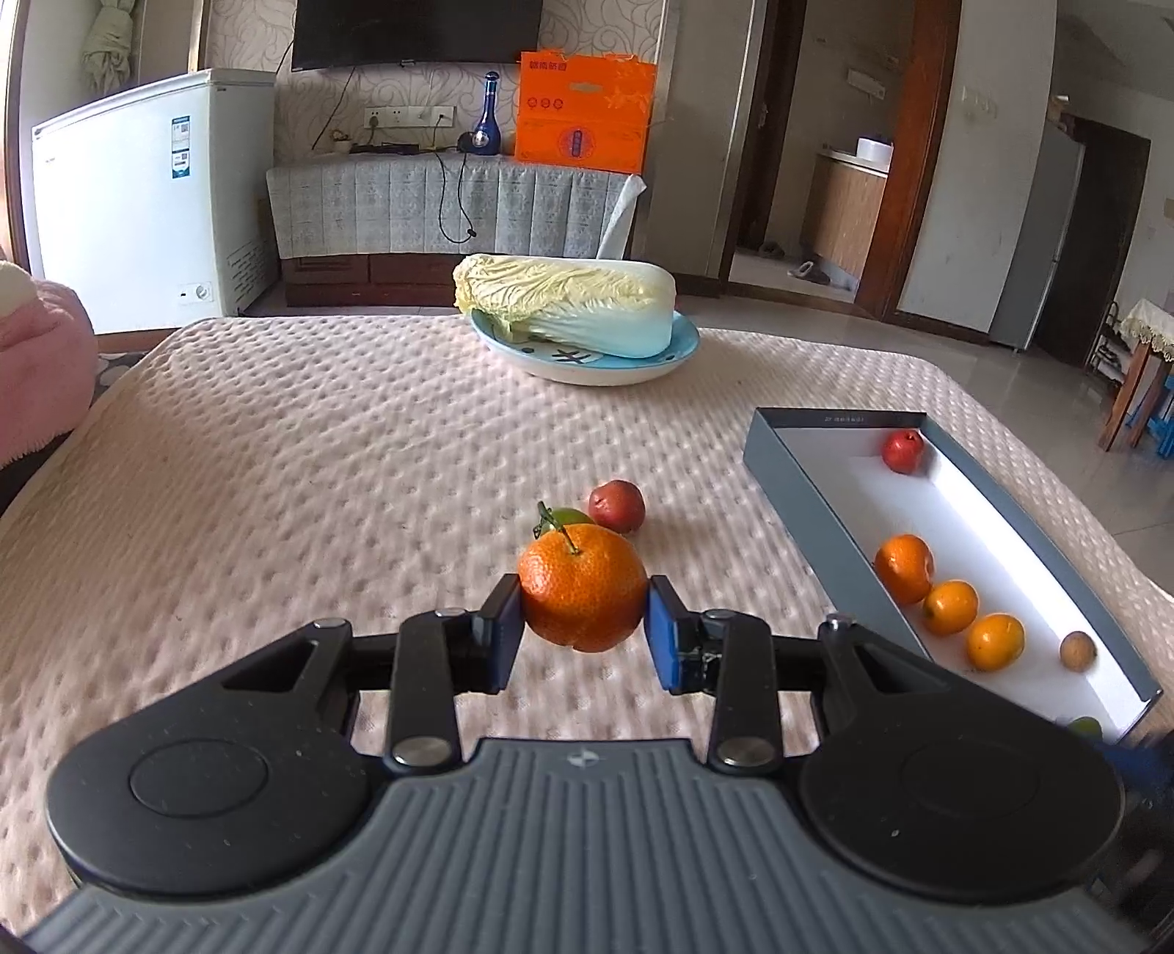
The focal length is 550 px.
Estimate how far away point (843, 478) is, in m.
0.364
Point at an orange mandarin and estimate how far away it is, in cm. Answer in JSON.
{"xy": [582, 588], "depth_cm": 13.6}
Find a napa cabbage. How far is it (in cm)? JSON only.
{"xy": [566, 301], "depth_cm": 43.7}
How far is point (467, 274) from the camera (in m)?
0.451
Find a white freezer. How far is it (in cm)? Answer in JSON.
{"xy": [147, 199], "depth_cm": 112.0}
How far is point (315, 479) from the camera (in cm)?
30.5
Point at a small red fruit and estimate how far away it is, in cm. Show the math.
Pixel: (617, 505)
Edge pixels: (591, 493), (643, 517)
Size in the image = sqrt((643 - 591)**2 + (517 - 493)**2) = 57 px
Real size ~ 3.0 cm
Distance from the camera = focal length * real size / size in the image = 550 * 3.0 / 57 = 28.9 cm
